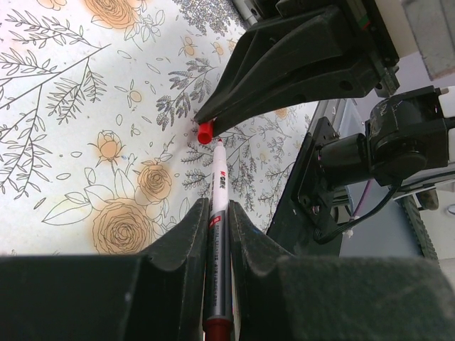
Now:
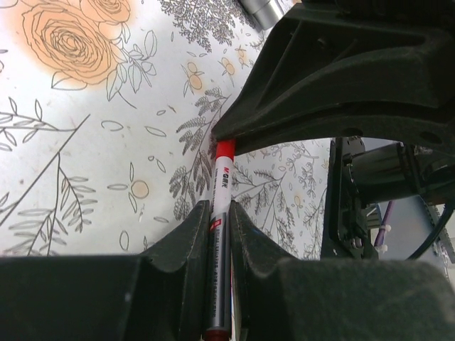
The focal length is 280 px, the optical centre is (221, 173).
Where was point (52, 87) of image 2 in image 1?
[91, 22]
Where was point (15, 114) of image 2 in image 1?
[68, 28]
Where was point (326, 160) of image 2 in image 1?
[299, 142]
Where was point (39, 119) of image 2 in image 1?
[80, 36]
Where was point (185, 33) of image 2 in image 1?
[188, 18]
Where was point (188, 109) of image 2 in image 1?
[180, 64]
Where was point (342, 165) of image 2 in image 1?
[313, 151]
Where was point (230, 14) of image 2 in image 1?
[227, 16]
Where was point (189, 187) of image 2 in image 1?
[171, 109]
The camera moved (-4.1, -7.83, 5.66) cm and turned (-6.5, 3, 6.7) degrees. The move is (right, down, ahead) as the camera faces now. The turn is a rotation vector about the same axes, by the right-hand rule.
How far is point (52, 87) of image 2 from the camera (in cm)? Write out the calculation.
In image 1: (91, 22)
Lens distortion: small
With the camera's turn undone = (91, 22) rotated by (6.5, -3, -6.7) degrees = (42, -8)
Parallax in y = -8 - 87 = -95 px
Pixels from centre = -8 - 173 = -181 px
Depth = (focal length * move down - pixels from centre * move ahead) / parallax = (280 * (-7.83) - (-181) * 5.66) / (-95) = (-2192.4 - (-1024.46)) / (-95) = -1167.94 / (-95) = 12.3 cm
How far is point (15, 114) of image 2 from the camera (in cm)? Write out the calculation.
In image 1: (68, 28)
Lens distortion: small
With the camera's turn undone = (68, 28) rotated by (6.5, -3, -6.7) degrees = (18, 2)
Parallax in y = 2 - 114 = -112 px
Pixels from centre = 2 - 173 = -171 px
Depth = (focal length * move down - pixels from centre * move ahead) / parallax = (280 * (-7.83) - (-171) * 5.66) / (-112) = (-2192.4 - (-967.86)) / (-112) = -1224.54 / (-112) = 10.9 cm
